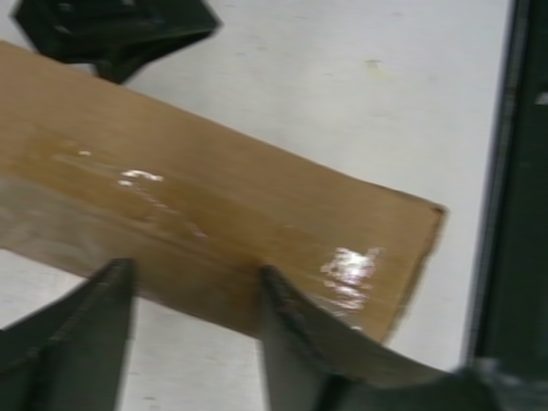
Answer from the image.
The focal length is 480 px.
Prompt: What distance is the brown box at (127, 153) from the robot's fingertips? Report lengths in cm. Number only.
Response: 4.2

